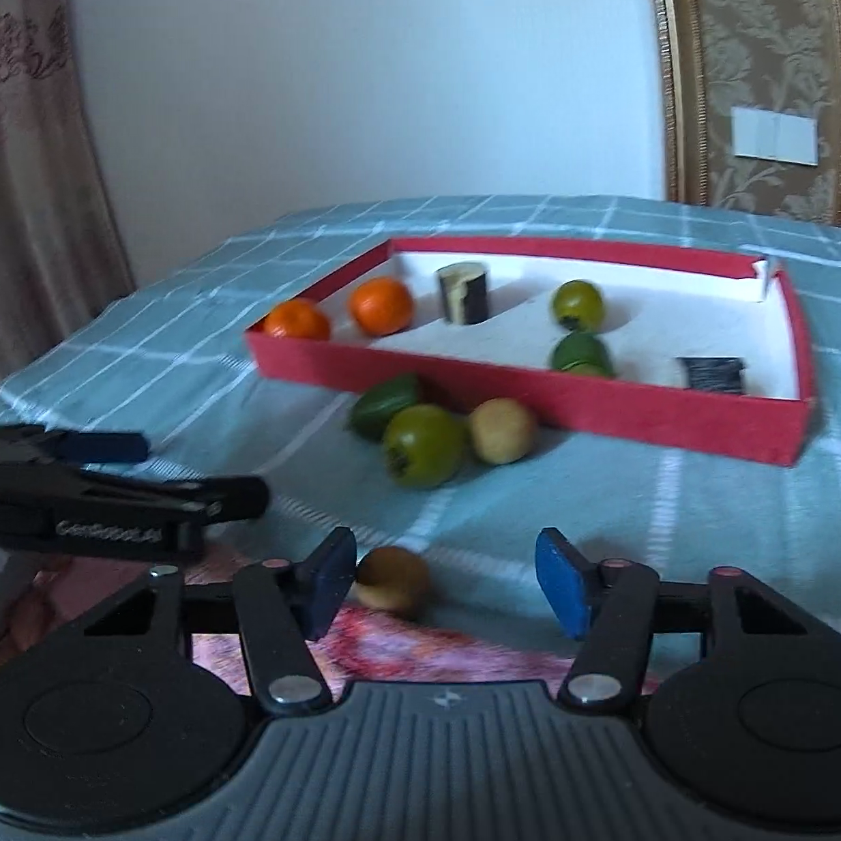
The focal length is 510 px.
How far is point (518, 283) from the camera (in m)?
0.377
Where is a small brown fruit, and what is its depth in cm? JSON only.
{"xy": [393, 577], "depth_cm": 15.2}
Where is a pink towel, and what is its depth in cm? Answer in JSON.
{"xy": [451, 652], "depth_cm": 12.8}
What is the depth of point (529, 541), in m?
0.184
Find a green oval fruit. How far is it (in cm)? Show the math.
Position in the image: (383, 400)
Edge pixels: (356, 434), (414, 375)
Size in pixels = √((414 − 356)² + (434 − 375)²) = 83 px
Real size ≈ 3.9 cm
Depth = focal length × real size / size in pixels = 510 × 3.9 / 83 = 24.0 cm
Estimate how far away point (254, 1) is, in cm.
70.2
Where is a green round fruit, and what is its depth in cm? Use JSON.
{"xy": [424, 445], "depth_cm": 19.9}
